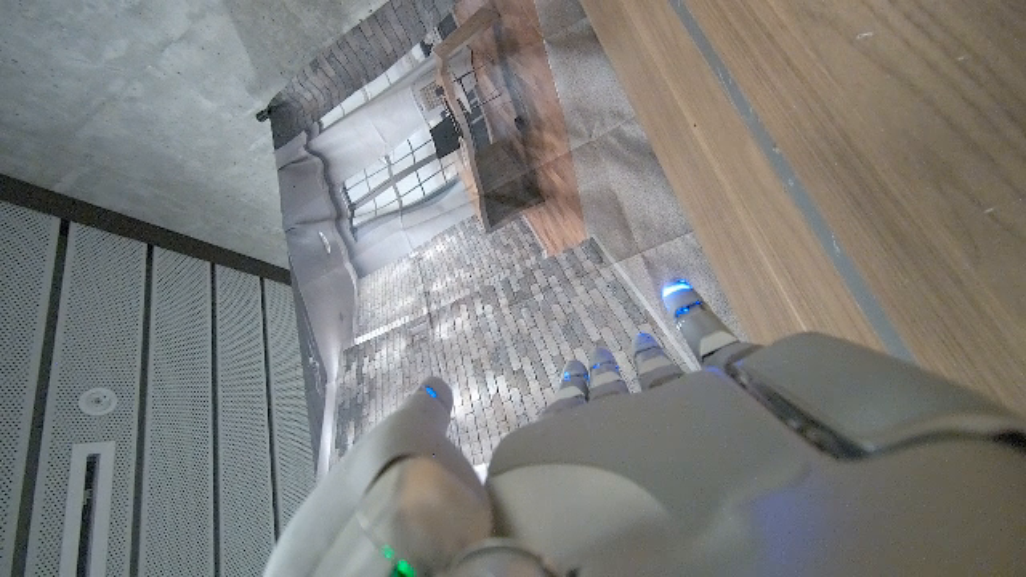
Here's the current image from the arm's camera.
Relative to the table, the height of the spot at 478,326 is 37.4 centimetres.
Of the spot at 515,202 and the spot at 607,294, the spot at 607,294 is lower.
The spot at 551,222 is 18.8 centimetres above the table.
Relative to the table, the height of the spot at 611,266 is 12.2 centimetres.
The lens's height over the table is 13.6 centimetres.
